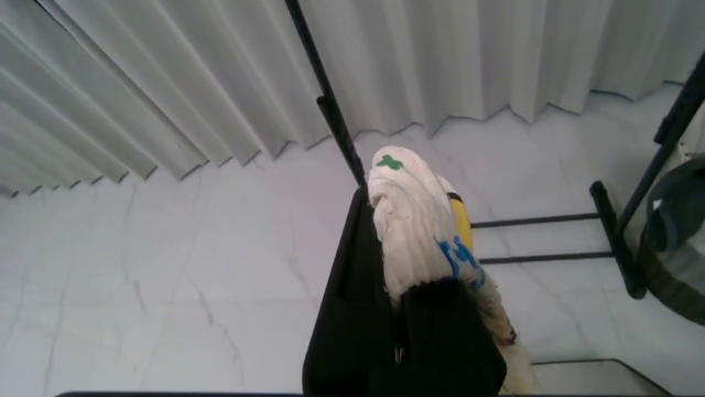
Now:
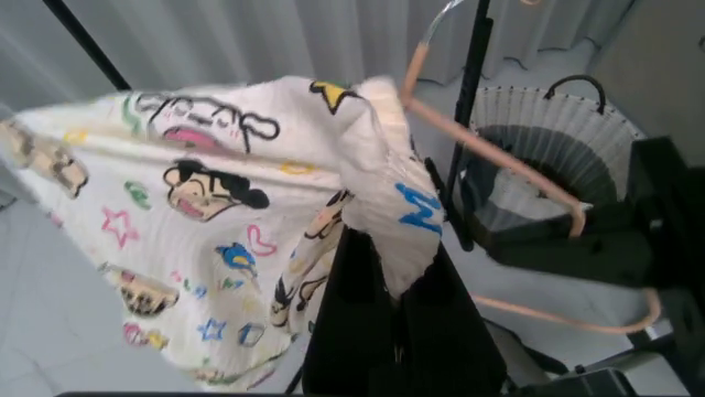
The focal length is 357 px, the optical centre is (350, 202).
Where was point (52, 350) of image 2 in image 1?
[213, 287]
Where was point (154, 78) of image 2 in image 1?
[329, 71]
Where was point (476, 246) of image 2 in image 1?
[648, 294]
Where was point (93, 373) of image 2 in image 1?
[238, 315]
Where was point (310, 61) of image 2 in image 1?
[478, 63]
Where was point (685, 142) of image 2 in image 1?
out of view
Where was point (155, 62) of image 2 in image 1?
[333, 56]
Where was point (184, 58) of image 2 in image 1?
[358, 54]
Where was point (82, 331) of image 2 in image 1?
[235, 278]
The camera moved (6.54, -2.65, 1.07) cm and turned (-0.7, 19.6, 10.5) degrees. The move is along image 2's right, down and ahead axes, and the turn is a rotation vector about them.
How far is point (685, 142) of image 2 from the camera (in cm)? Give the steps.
Same point in image 1: out of view, so can't triangulate
Estimated depth ≈ 128.8 cm
